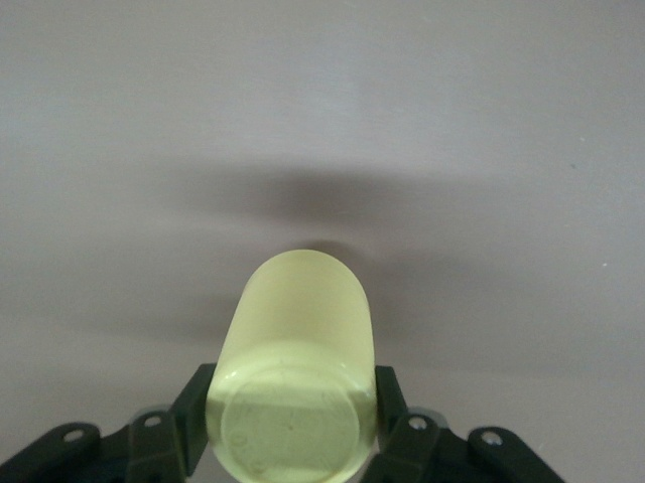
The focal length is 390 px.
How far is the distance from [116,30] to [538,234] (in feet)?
0.931

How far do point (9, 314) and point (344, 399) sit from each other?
26.4cm

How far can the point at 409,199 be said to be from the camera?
242mm

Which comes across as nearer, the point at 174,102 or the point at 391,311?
the point at 174,102

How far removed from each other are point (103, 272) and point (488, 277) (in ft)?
0.827

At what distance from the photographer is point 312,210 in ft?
0.803

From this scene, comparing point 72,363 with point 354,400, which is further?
point 72,363

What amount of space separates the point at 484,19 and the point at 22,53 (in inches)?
10.65

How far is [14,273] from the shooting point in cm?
25.8

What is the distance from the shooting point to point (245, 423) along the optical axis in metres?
0.121

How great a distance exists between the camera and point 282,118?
234 millimetres

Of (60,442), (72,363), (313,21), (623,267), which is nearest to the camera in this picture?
(60,442)

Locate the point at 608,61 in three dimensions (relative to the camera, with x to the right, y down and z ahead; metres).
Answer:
(0.163, -0.105, 0.223)

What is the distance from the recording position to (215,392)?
0.124m

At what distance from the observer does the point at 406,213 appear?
0.800 ft

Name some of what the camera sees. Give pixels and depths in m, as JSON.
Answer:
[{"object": "cup", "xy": [294, 378], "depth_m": 0.119}]

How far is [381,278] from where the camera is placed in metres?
0.253

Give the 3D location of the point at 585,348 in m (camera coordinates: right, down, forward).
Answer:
(0.174, 0.071, 0.259)
